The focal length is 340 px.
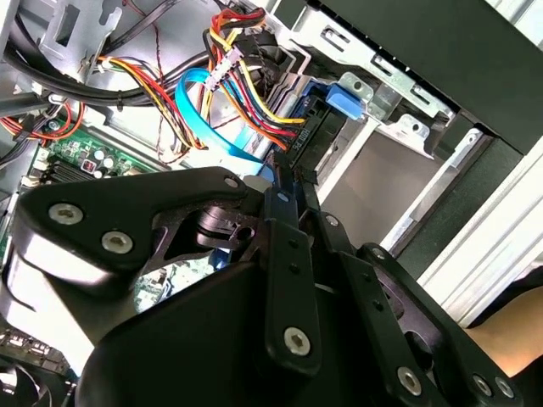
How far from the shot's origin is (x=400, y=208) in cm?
20.4

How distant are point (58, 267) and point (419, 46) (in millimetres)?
147

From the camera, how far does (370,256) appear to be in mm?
116

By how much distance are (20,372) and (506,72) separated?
0.440 metres

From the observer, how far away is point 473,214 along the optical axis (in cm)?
16.7

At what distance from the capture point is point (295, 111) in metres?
0.170

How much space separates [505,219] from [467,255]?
5.7 cm

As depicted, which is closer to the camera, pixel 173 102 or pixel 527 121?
pixel 527 121

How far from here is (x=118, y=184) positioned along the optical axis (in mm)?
83

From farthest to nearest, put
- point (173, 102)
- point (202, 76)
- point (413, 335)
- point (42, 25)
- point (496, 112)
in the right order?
point (42, 25) > point (173, 102) > point (202, 76) > point (496, 112) > point (413, 335)

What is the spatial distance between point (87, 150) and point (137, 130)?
47 mm

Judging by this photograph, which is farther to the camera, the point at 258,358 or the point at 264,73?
the point at 264,73

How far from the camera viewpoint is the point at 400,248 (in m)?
0.174

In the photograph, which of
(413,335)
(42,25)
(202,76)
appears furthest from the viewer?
(42,25)

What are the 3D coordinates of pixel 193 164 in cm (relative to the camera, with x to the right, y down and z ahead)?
(-7.3, -3.6, 31.9)

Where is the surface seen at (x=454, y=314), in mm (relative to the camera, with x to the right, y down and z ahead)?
(233, 142, 421)

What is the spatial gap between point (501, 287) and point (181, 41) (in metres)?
0.454

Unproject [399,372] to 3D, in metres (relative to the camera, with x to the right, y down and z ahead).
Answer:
(0.026, 0.034, 0.066)

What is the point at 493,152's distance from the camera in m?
0.156

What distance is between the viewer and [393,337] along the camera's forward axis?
76mm

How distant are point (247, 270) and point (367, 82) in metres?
0.115

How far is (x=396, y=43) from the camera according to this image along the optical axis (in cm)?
13.6

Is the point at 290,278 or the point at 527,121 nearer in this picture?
the point at 290,278
